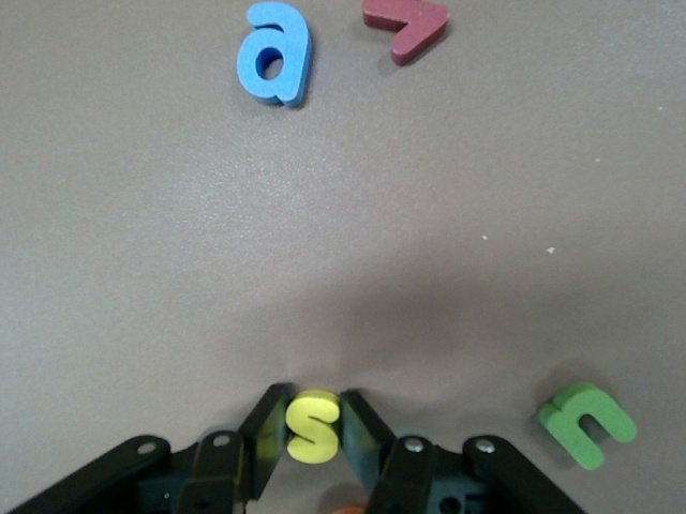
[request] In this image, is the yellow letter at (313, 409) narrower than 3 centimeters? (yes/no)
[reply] Yes
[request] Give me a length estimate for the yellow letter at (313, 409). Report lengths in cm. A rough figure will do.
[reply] 3 centimeters or so.
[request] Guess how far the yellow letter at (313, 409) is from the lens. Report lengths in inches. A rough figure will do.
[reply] Roughly 6 inches.
